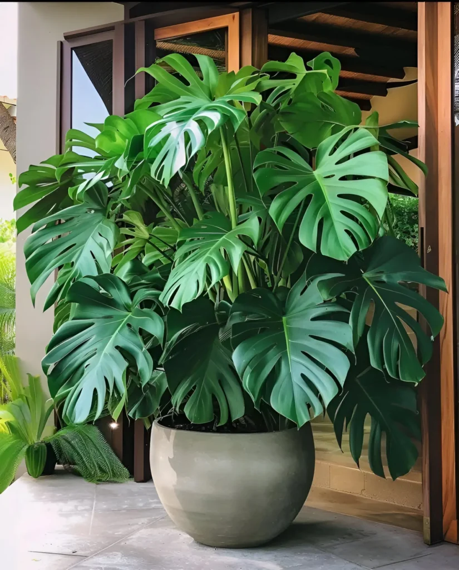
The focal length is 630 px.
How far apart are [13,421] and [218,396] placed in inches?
60.0

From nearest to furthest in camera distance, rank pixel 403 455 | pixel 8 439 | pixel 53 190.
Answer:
pixel 403 455, pixel 53 190, pixel 8 439

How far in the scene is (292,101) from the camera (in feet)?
6.79

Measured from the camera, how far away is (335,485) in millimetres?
2711

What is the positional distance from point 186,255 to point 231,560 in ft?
3.23

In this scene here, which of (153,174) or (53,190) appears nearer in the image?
(153,174)

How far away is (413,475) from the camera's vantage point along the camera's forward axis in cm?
243

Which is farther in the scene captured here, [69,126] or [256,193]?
[69,126]

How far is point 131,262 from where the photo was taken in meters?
2.20

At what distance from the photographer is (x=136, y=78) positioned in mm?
3086

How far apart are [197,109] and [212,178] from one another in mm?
1018

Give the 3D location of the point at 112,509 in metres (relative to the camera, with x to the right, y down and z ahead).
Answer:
(-0.48, 0.92, 2.59)

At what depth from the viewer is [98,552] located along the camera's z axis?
2100 millimetres

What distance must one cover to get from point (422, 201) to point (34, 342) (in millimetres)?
2139

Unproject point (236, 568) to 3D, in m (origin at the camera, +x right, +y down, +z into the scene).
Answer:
(0.02, 0.88, 1.94)

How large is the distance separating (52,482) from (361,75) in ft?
7.53

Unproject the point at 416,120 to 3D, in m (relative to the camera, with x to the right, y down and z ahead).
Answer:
(0.72, -0.63, 2.42)

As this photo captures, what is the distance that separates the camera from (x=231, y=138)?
224cm

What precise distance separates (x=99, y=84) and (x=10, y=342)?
5.74 feet

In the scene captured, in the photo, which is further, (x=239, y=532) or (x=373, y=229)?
(x=239, y=532)

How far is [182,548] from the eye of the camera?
84.0 inches

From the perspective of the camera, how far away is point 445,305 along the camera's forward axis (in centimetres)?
222

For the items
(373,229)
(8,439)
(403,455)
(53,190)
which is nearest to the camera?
(373,229)
